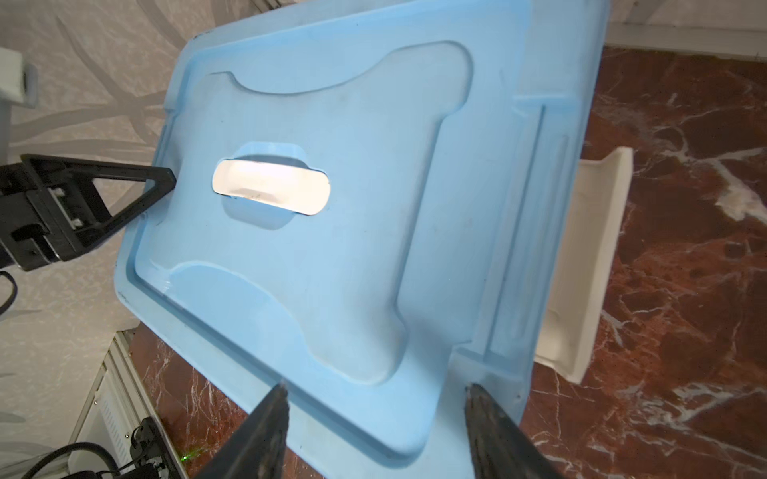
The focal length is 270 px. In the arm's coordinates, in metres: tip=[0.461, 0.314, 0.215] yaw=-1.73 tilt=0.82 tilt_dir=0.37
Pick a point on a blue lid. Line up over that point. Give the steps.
Blue lid: at (430, 100)
Going straight down, the gripper lands at: (402, 376)
Error right in the image ≈ 0.020 m
Error up in the image ≈ 0.122 m
Image right, in the arm's axes = (cos(yaw), sin(yaw)) = (cos(-1.73), sin(-1.73)) = (-0.159, -0.987)
Image up, in the arm's axes = (-sin(yaw), cos(yaw)) = (0.987, -0.159)
Move = error right × image right + error up × image up = 0.020 × (-0.159, -0.987) + 0.122 × (0.987, -0.159) = (0.117, -0.039) m
New position = tip + move = (0.461, 0.314) + (0.117, -0.039) = (0.578, 0.275) m
Distance to move = √(0.117² + (-0.039)²) = 0.123 m
Lined up before moving (within 0.02 m)? 0.123 ≥ 0.02, so no
